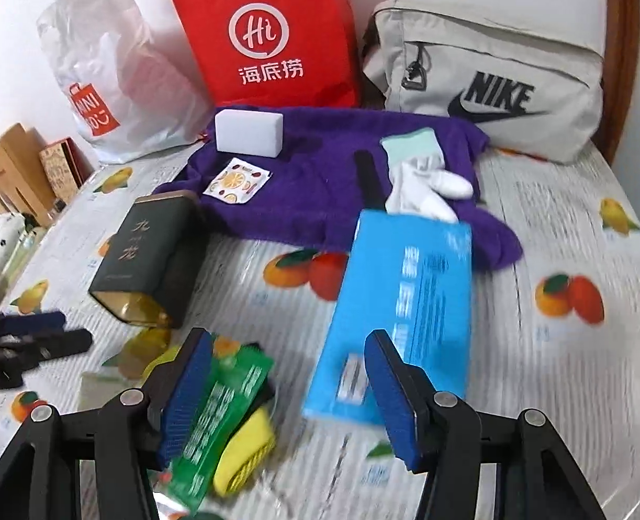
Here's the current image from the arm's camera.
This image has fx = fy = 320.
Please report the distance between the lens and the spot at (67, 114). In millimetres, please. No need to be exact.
About 593 mm.
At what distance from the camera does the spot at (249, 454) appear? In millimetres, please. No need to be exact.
About 170 mm.
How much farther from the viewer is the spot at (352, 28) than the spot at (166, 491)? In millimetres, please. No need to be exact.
About 213 mm.
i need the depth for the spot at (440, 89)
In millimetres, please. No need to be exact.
About 341 mm.
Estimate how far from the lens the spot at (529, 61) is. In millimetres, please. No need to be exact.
About 282 mm.
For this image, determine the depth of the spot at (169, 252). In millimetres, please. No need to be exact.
About 251 mm.
